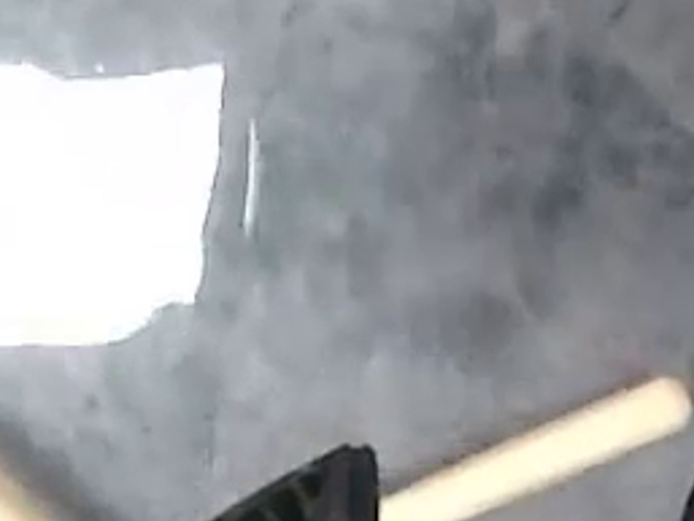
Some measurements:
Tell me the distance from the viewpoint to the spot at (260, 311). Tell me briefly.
Approximately 13.9 centimeters.
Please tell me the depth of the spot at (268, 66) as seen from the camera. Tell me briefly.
About 12.8 centimeters from the camera.
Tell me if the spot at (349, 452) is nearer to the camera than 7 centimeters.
No.
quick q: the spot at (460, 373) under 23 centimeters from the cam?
Yes.
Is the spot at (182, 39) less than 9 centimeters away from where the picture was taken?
No.
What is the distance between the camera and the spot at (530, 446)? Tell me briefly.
Around 14.2 centimeters.
